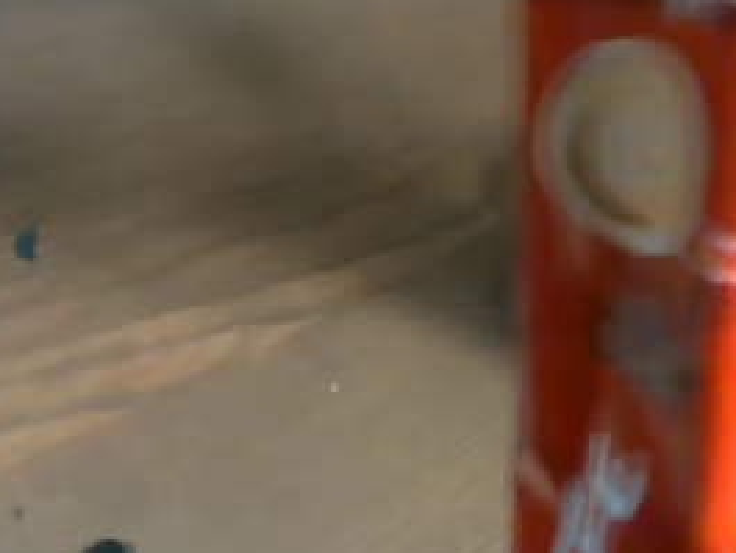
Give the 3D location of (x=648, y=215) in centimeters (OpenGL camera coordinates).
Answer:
(2.0, 0.4, -6.3)

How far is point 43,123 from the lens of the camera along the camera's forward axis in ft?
1.37

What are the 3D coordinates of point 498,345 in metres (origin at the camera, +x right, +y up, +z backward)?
(0.072, -0.038, -0.493)

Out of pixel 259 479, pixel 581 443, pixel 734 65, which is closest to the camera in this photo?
pixel 734 65

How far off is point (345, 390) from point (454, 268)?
0.332 feet

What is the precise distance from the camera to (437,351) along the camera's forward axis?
1.551 ft

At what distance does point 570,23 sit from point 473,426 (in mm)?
419

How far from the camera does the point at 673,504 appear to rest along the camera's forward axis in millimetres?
72

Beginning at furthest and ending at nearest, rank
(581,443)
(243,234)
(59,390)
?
1. (243,234)
2. (59,390)
3. (581,443)

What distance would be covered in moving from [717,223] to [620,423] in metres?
0.02

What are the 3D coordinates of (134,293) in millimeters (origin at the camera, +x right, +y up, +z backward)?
(-103, -7, -409)

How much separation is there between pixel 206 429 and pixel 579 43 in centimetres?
36.1

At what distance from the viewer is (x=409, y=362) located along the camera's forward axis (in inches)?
18.22

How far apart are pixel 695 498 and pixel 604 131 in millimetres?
30

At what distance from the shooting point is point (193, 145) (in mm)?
449

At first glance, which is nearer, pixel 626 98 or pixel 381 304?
pixel 626 98

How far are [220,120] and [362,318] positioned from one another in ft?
0.40

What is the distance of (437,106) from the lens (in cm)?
53.3

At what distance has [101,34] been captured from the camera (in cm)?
44.6

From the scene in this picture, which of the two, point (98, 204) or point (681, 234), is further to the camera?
point (98, 204)

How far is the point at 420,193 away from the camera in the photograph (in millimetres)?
504

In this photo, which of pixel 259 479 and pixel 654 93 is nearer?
pixel 654 93

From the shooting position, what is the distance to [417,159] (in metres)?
0.51
